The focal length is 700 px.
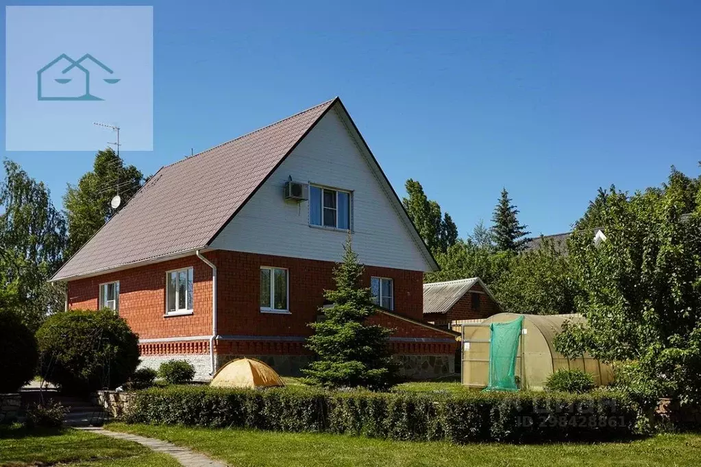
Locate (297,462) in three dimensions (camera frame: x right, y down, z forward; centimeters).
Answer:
(-85, 362, 1103)

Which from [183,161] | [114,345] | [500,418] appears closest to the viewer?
[500,418]

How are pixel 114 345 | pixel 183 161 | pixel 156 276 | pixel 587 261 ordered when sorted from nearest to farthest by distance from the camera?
1. pixel 587 261
2. pixel 114 345
3. pixel 156 276
4. pixel 183 161

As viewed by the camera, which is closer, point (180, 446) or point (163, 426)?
point (180, 446)

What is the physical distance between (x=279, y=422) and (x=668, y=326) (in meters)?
7.92

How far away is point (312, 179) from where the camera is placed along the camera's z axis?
81.4 feet

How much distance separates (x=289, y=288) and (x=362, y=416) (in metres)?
10.8

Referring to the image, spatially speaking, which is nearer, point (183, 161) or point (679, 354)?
point (679, 354)

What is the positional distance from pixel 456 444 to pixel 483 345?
396 inches

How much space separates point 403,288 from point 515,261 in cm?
2271

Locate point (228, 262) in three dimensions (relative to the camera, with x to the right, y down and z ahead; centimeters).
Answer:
(-390, 94, 2231)

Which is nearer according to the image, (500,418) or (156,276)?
(500,418)

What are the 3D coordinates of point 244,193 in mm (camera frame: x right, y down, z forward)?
(-3490, -1306, 22922)

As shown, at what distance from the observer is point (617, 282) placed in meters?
13.9

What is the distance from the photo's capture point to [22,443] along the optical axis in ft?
42.9

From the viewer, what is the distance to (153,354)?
24375 mm

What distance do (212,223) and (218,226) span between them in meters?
0.84

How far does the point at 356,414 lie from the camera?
533 inches

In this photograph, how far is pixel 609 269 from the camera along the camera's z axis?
554 inches

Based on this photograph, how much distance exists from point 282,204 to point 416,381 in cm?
792

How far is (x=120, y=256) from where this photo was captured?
87.6ft

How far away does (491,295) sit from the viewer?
128ft

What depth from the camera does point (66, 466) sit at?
437 inches
